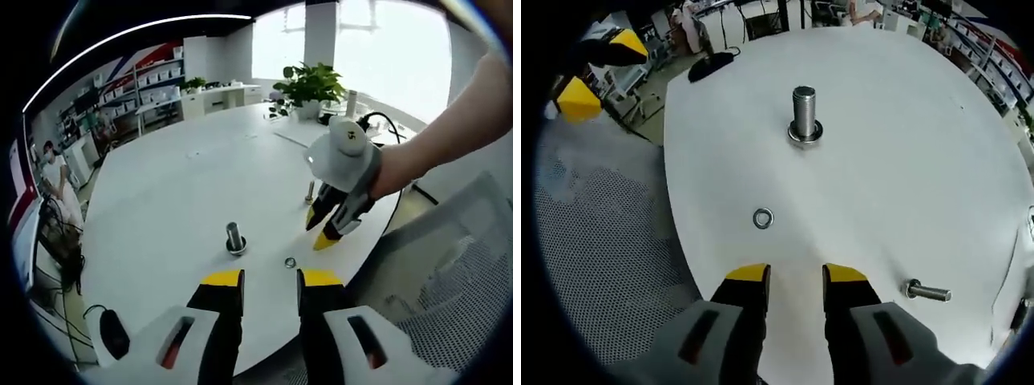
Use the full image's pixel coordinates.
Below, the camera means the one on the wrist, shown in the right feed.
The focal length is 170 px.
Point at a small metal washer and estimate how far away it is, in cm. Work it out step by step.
Location: (763, 217)
Edge pixels: (752, 219), (774, 219)
Size in pixels = 774 − 752 = 22 px
Physical size ≈ 2.0 cm
Depth = focal length × physical size / size in pixels = 170 × 2.0 / 22 = 15.5 cm
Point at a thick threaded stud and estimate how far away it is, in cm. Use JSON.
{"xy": [802, 117], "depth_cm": 13.9}
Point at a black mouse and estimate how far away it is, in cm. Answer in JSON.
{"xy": [710, 66], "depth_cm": 26.8}
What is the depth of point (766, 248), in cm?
14.6
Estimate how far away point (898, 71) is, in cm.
24.1
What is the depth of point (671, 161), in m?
0.196
